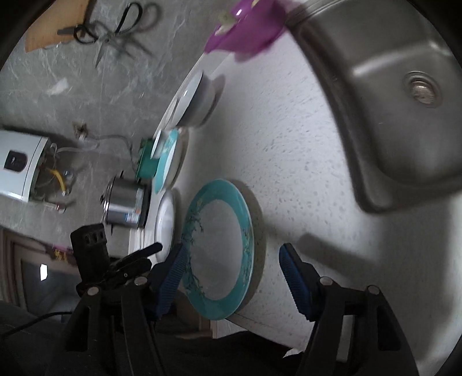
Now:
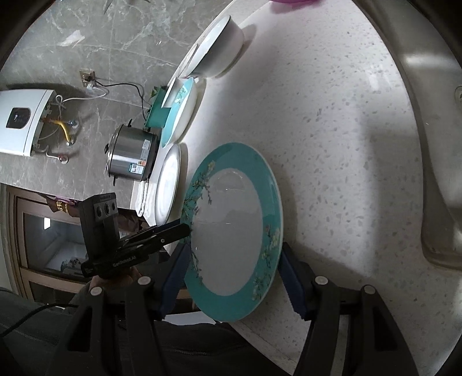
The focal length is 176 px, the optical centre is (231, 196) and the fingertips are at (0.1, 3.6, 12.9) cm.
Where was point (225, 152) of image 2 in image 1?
[210, 189]
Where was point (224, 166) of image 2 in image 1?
[209, 200]
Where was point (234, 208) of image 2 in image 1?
[220, 231]
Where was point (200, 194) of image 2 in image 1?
[194, 227]
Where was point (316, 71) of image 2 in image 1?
[269, 110]
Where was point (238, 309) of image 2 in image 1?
[231, 304]
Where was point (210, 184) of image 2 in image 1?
[201, 217]
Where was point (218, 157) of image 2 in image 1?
[204, 194]
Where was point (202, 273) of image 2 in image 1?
[203, 289]
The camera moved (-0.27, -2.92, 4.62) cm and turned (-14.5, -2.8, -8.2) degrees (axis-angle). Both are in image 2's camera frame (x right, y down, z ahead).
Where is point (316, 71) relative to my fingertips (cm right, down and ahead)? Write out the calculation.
In image 1: (269, 110)
Lens distortion: too large to triangulate
Depth by eye ≈ 11.1 cm
Right of the camera ≈ 7.4 cm
Down from the camera ≈ -10.9 cm
Offset = (right, down, depth) - fingertips = (7.4, -10.9, 11.1) - (0.1, 3.6, 12.9) = (7.3, -14.5, -1.8) cm
Is that point where the fingertips would close? no
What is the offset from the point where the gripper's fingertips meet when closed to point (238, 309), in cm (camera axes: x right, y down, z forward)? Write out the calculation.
In image 1: (231, 304)
Lens distortion: noticeable, but triangulation still works here
Without the rotation = (231, 304) rotated by (14.5, 2.8, 8.2) degrees = (228, 250)
Parallax in y = 250 - 309 = -59 px
Pixels from centre = 250 - 196 = 54 px
Depth = (focal length · move down - pixels from centre · move ahead) / parallax = (176 · (-2.92) - 54 · 4.62) / (-59) = (-513.92 - 249.48) / (-59) = -763.4 / (-59) = 12.9 cm
Right of the camera ≈ 0.6 cm
Down from the camera ≈ 9.7 cm
Offset = (right, down, depth) - fingertips = (0.6, 9.7, 12.9) - (0.1, 3.6, 12.9) = (0.5, 6.1, 0.0) cm
Is that point where the fingertips would close? no
